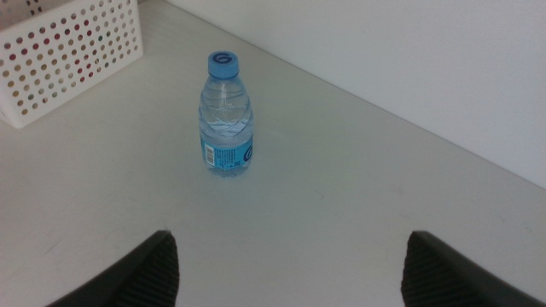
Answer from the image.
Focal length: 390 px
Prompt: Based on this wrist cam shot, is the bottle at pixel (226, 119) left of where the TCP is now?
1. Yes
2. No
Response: 1. Yes

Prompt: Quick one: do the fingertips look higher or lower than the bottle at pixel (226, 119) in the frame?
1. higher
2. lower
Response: 2. lower

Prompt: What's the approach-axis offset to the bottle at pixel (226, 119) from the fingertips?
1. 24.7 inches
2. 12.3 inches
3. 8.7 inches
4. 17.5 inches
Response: 2. 12.3 inches

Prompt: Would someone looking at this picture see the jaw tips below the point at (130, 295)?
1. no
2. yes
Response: 1. no

